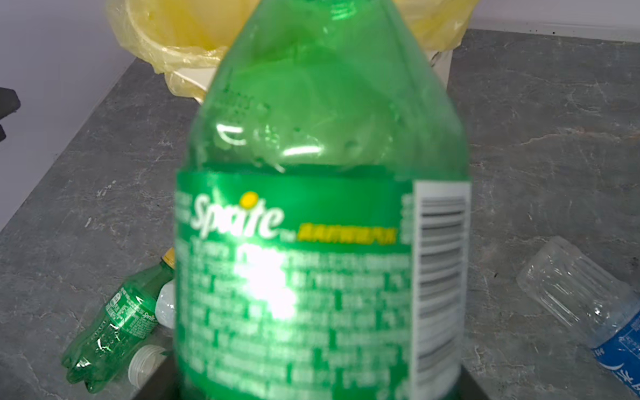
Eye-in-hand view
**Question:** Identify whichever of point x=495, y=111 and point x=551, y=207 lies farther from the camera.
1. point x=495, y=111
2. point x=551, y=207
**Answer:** 1

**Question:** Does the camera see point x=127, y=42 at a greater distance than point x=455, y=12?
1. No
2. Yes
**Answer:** 2

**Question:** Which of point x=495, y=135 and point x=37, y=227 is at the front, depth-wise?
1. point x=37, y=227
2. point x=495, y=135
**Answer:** 2

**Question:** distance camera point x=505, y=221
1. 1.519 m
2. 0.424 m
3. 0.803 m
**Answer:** 2

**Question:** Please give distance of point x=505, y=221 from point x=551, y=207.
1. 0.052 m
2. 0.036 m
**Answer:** 1

